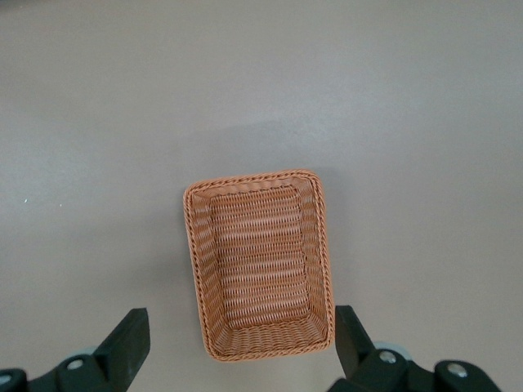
end effector to the wicker basket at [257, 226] axial: 0.441 m
